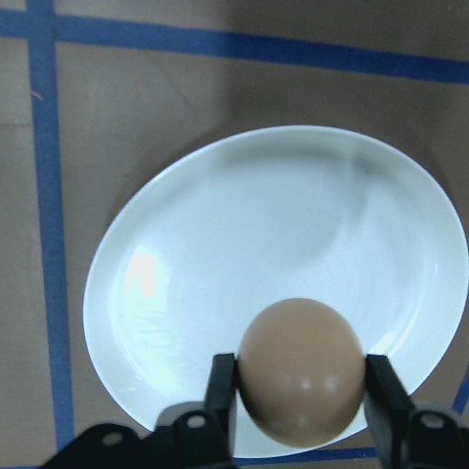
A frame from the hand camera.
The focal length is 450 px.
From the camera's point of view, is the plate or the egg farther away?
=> plate
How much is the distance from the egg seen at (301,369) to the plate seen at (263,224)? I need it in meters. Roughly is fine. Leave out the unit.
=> 0.09
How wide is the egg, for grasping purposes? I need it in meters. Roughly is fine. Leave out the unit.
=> 0.04
